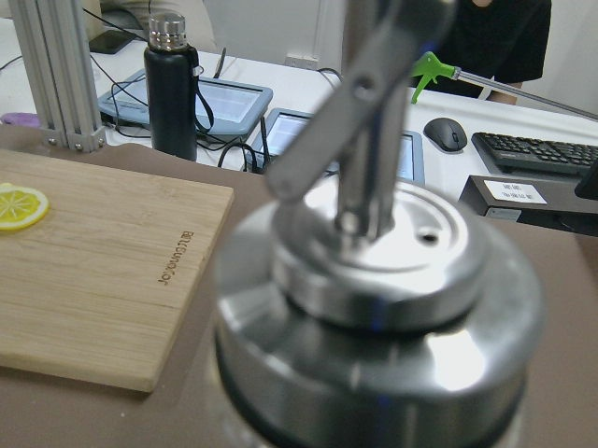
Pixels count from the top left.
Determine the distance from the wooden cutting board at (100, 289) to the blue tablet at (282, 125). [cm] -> 53.0 cm
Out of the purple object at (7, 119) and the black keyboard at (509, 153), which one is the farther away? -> The black keyboard
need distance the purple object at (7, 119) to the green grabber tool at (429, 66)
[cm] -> 83.7 cm
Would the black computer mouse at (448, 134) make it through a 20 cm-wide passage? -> Yep
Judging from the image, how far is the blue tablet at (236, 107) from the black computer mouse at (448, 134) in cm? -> 42.6 cm
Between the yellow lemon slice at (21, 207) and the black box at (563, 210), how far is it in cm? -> 67.0 cm
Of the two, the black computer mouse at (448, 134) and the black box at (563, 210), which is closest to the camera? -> The black box
